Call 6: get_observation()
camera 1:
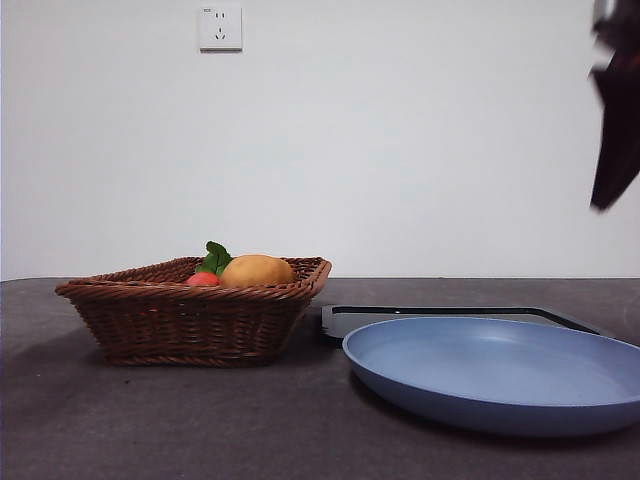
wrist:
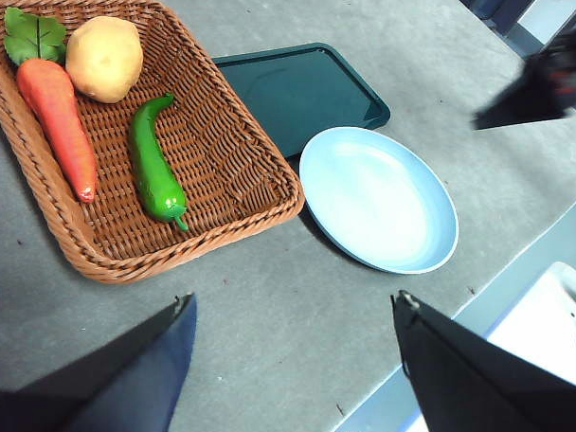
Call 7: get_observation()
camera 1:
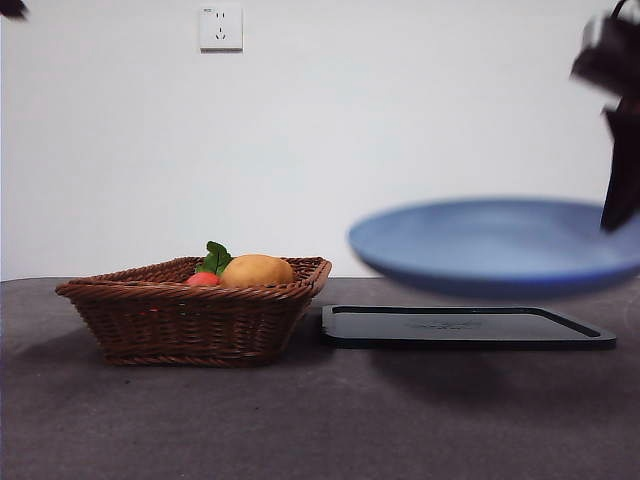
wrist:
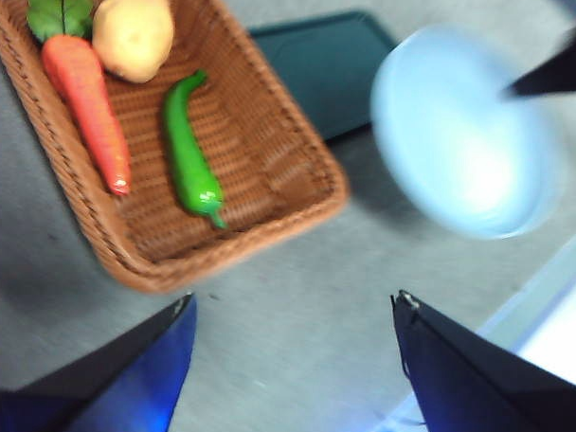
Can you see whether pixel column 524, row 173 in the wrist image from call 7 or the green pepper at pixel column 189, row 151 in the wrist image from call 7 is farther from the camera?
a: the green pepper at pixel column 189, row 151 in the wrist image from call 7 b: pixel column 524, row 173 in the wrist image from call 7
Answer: b
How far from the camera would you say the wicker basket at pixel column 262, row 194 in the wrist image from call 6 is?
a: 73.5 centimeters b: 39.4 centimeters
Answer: b
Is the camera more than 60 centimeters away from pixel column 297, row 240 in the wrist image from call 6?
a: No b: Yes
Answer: a
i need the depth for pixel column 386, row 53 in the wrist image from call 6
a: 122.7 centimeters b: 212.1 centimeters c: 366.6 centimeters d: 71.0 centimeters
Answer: d
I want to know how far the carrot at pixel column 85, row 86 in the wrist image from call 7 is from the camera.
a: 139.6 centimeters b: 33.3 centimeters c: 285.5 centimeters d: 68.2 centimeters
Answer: b
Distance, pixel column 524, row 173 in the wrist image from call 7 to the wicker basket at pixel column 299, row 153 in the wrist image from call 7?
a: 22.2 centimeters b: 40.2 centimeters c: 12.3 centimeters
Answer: a
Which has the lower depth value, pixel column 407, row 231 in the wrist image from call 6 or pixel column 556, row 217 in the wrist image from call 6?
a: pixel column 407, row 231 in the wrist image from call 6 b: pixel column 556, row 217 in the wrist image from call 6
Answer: a
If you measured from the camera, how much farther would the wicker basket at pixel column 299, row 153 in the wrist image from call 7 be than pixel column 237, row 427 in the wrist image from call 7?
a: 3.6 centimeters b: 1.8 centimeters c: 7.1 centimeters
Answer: c
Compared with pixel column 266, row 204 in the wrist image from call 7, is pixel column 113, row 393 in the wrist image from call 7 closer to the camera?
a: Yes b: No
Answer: a
